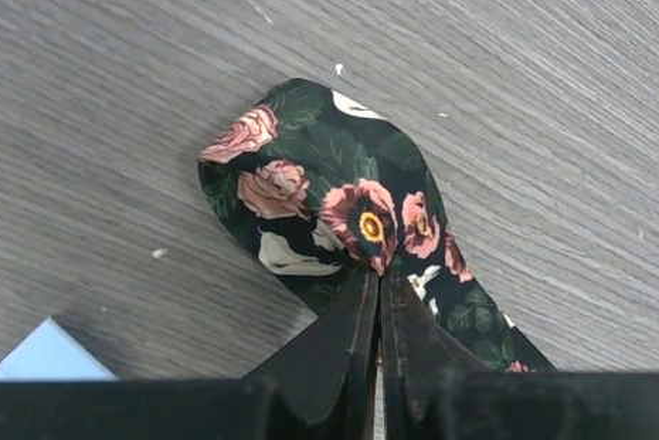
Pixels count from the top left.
side offset from the jaws to the fabric located at <322, 195>: 1.1 centimetres to the left
the fabric located at <322, 195> forward distance from tips along the approach axis: 0.9 centimetres
